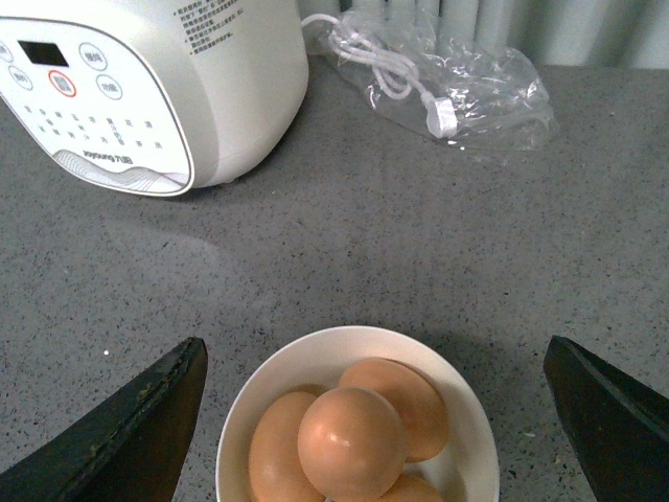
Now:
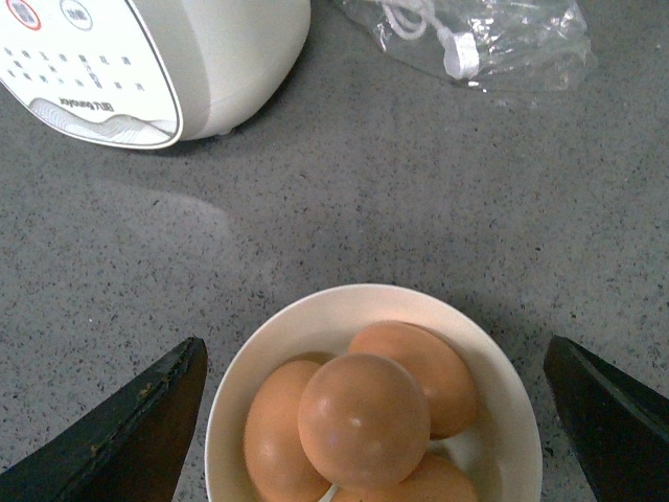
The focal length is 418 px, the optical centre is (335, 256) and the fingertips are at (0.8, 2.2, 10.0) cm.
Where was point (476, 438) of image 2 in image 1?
[447, 460]
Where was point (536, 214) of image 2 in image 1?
[505, 262]
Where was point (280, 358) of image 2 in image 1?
[281, 389]
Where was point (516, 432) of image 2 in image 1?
[480, 455]
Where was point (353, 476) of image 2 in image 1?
[343, 490]
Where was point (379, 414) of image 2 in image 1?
[365, 437]
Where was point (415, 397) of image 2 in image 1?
[395, 424]
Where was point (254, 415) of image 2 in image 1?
[258, 439]
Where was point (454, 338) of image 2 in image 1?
[429, 373]
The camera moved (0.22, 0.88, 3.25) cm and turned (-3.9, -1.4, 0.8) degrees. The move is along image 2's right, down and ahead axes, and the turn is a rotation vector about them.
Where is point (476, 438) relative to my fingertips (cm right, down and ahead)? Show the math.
Match in image 1: (447, 460)
Lens distortion: small
With the camera's turn undone = (447, 460) rotated by (3.9, 1.4, -0.8) degrees = (457, 426)
Parallax in x = 457 - 476 = -19 px
Pixels from centre = 457 - 335 = 122 px
Depth = (focal length * move right - pixels from centre * move ahead) / parallax = (418 * 0.22 - 122 * 3.25) / (-19) = (91.96 - 396.5) / (-19) = -304.54 / (-19) = 16.0 cm
Right of the camera = (x - centre x) * depth / focal length = (476 - 335) * 16.0 / 418 = 5.4 cm
Down from the camera = (y - centre y) * depth / focal length = (438 - 256) * 16.0 / 418 = 7.0 cm
From the fingertips = (right, down, depth) - fingertips = (5.4, 7.0, 16.0) - (0.8, 2.2, 10.0) = (4.6, 4.8, 6.0) cm
Would closing now pinch that exact spot? no
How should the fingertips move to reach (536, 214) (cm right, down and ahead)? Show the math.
Match in image 1: (505, 262)
Lens distortion: small
With the camera's turn undone = (505, 262) rotated by (3.9, 1.4, -0.8) degrees = (517, 231)
Parallax in x = 517 - 536 = -19 px
Pixels from centre = 517 - 335 = 182 px
Depth = (focal length * move right - pixels from centre * move ahead) / parallax = (418 * 0.22 - 182 * 3.25) / (-19) = (91.96 - 591.5) / (-19) = -499.54 / (-19) = 26.3 cm
Right of the camera ~ 12.8 cm
Down from the camera ~ -2.6 cm
From the fingertips = (right, down, depth) - fingertips = (12.8, -2.6, 26.3) - (0.8, 2.2, 10.0) = (12.0, -4.8, 16.3) cm
Would closing now pinch that exact spot? no
